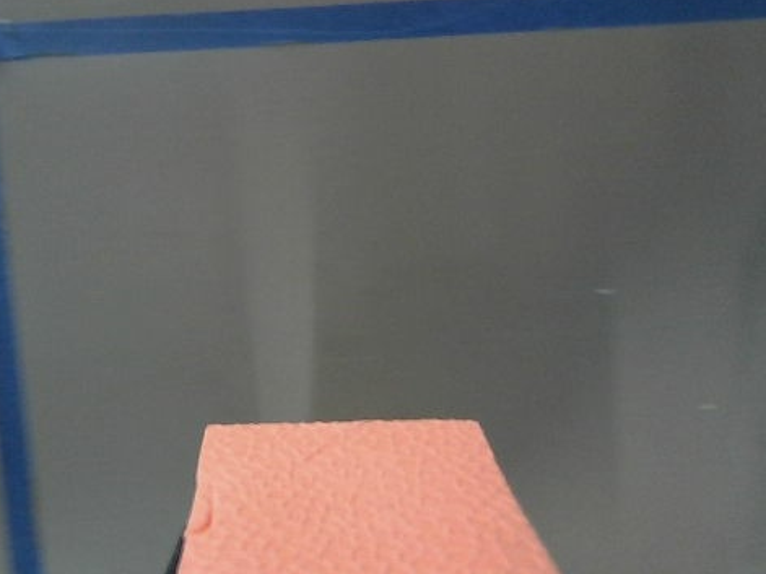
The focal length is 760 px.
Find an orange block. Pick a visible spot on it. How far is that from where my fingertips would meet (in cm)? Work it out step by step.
Where the fingertips would meet: pixel (345, 563), depth ≈ 16.0 cm
Orange block: pixel (360, 550), depth ≈ 11.5 cm
Ahead = object depth − fingertip depth = 11.5 − 16.0 = -4.5 cm
Right of the fingertips ≈ -0.1 cm
Down from the fingertips ≈ -1.9 cm
Total distance = √(ahead² + right² + down²) = √((-4.5)² + (-0.1)² + (-1.9)²) = 4.9 cm
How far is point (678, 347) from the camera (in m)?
0.214
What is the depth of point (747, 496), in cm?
21.7
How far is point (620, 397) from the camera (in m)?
0.216
